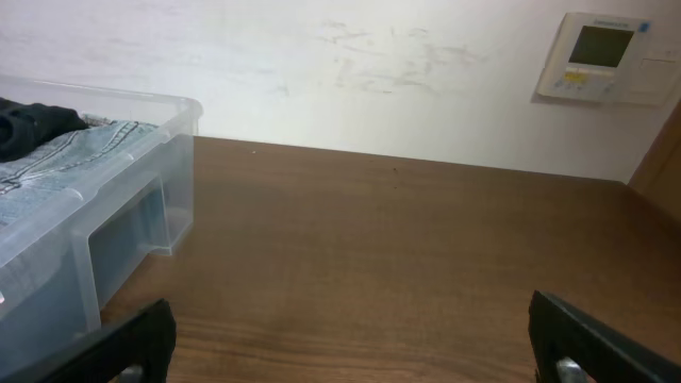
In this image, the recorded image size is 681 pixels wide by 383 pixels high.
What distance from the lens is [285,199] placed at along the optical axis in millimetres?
463

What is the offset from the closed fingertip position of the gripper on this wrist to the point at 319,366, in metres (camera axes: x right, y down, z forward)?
(-0.013, 0.099, 0.166)

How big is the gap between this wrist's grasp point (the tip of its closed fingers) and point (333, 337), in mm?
209

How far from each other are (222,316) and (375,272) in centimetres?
15.3

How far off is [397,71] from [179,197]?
0.39 metres

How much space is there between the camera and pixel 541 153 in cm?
63.0

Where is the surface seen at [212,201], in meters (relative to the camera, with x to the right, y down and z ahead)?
(-0.159, 0.014, 0.438)

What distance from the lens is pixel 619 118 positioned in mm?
593

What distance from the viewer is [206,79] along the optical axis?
0.57 m

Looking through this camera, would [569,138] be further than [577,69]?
Yes

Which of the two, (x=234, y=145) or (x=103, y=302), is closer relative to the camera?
(x=103, y=302)

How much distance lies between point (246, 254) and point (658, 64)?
0.68m

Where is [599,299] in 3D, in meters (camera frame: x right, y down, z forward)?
(0.277, 0.115, 0.361)

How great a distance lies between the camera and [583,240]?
17.98 inches

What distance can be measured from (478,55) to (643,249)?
357 mm

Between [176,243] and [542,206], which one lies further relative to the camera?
[542,206]

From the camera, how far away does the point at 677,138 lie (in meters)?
0.58

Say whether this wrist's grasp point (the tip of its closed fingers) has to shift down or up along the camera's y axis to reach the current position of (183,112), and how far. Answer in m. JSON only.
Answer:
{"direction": "up", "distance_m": 0.107}

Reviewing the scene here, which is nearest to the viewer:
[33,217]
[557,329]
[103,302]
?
[557,329]

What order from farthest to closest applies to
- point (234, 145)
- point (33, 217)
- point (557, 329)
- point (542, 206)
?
1. point (234, 145)
2. point (542, 206)
3. point (33, 217)
4. point (557, 329)

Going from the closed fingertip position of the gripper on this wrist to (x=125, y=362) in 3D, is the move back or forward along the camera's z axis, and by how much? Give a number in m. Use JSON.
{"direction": "back", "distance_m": 0.020}

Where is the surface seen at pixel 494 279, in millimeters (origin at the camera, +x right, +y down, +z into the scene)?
(168, 95, 369)

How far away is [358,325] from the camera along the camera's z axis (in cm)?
29.8

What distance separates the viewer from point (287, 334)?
28.2 cm

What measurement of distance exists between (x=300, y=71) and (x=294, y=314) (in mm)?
402

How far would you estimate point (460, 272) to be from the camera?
0.37m

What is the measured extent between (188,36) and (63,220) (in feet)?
1.48
